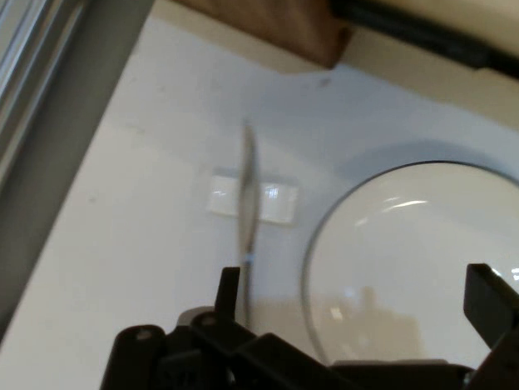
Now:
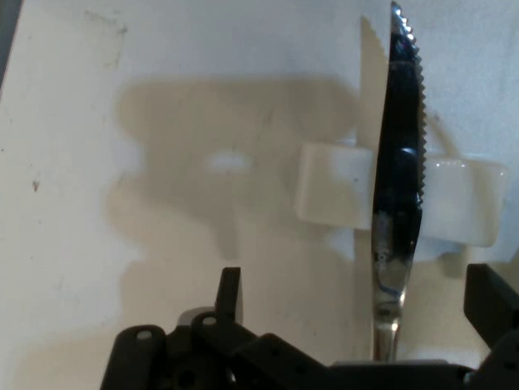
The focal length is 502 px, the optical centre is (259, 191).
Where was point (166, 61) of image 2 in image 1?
[160, 144]
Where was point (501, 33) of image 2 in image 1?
[303, 132]
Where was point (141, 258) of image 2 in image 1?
[135, 238]
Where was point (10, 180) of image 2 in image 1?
[80, 199]
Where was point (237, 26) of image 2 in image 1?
[192, 129]
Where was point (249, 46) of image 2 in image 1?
[196, 137]
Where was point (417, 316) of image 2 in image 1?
[266, 268]
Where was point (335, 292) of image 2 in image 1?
[227, 256]
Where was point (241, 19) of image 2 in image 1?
[194, 126]
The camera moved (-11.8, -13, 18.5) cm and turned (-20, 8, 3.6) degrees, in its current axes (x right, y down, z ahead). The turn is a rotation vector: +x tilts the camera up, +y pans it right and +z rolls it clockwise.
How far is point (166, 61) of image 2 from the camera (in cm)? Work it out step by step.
In image 1: (160, 144)
Lens distortion: small
With the camera's turn undone = (160, 144) rotated by (20, -8, -3.6) degrees = (60, -43)
Parallax in x = 60 - 166 = -106 px
Pixels from centre = 60 - 259 = -199 px
Depth = (focal length * move right - pixels from centre * move ahead) / parallax = (502 * (-11.8) - (-199) * 18.5) / (-106) = (-5923.6 - (-3681.5)) / (-106) = -2242.1 / (-106) = 21.2 cm
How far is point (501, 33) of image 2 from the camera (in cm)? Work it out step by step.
In image 1: (303, 132)
Lens distortion: small
With the camera's turn undone = (303, 132) rotated by (20, -8, -3.6) degrees = (223, -62)
Parallax in x = 223 - 501 = -278 px
Pixels from centre = 223 - 259 = -36 px
Depth = (focal length * move right - pixels from centre * move ahead) / parallax = (502 * (-11.8) - (-36) * 18.5) / (-278) = (-5923.6 - (-666)) / (-278) = -5257.6 / (-278) = 18.9 cm
